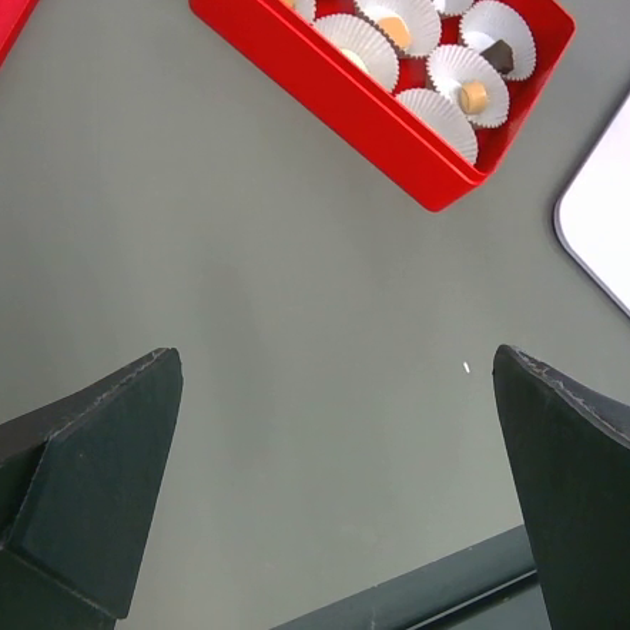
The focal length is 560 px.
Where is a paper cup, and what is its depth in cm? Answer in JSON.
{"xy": [436, 113], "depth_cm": 42.4}
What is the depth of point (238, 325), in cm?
35.7
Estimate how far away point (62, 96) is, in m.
0.35
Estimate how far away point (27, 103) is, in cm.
34.1
